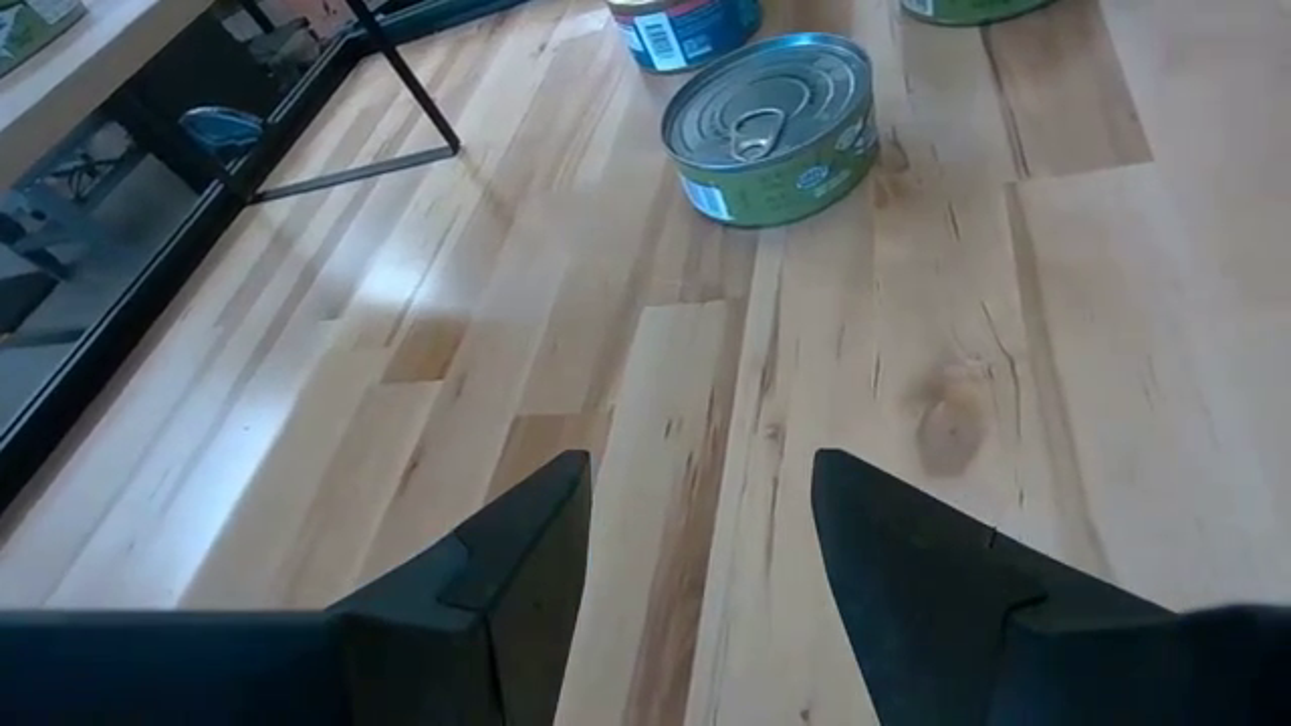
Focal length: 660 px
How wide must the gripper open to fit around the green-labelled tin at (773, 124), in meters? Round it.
0.08 meters.
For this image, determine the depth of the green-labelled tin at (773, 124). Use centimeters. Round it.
25 centimeters.
